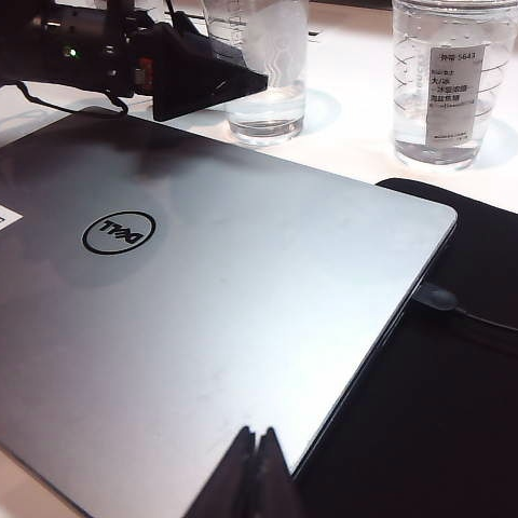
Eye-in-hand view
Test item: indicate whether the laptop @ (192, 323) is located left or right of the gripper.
left
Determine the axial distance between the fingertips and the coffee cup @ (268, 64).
31.5 cm
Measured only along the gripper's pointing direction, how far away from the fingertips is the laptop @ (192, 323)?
11.5 cm
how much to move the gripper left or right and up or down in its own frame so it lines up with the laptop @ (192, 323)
left: 4.6 cm, down: 6.3 cm
